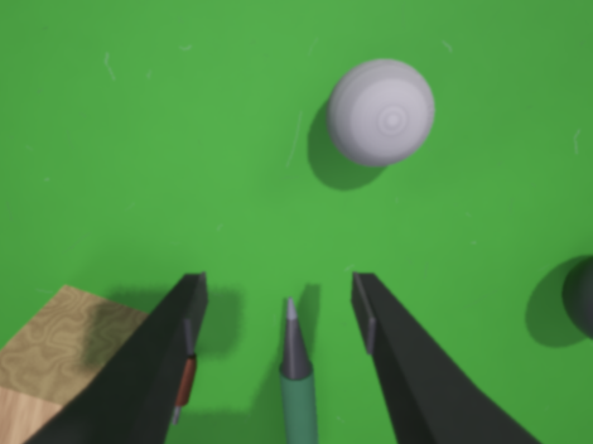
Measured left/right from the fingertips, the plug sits five centimetres left.
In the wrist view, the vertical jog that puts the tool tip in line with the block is four centimetres down.
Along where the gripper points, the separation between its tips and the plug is four centimetres.
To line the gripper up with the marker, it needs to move one centimetre right.
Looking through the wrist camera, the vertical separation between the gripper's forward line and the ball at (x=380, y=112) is six centimetres up.
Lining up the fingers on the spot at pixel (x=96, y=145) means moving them eight centimetres left and four centimetres up.
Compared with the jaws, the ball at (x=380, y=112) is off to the right.
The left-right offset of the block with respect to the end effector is nine centimetres left.
